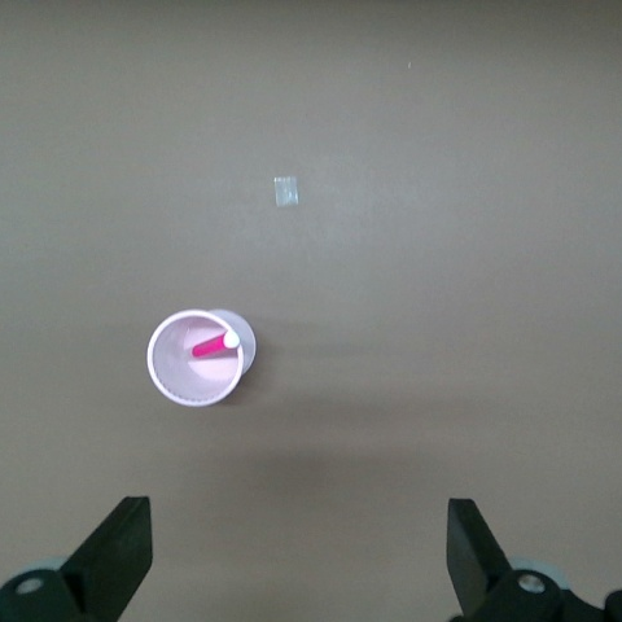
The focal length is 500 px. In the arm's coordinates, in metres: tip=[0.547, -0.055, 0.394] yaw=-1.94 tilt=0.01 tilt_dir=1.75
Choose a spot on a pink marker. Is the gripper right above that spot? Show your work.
Pink marker: pixel (230, 340)
Going straight down, the gripper lands at: (326, 340)
Error right in the image ≈ -0.087 m
Error up in the image ≈ 0.016 m
Image right, in the arm's axes = (cos(yaw), sin(yaw)) = (cos(-1.94), sin(-1.94)) = (-0.361, -0.933)
Image up, in the arm's axes = (-sin(yaw), cos(yaw)) = (0.933, -0.361)
Move = error right × image right + error up × image up = -0.087 × (-0.361, -0.933) + 0.016 × (0.933, -0.361) = (0.046, 0.075) m
New position = tip + move = (0.547, -0.055) + (0.046, 0.075) = (0.593, 0.020) m
Length of the move = √(0.046² + 0.075²) = 0.088 m
Lined up (within 0.02 m)? 0.088 ≥ 0.02, so no
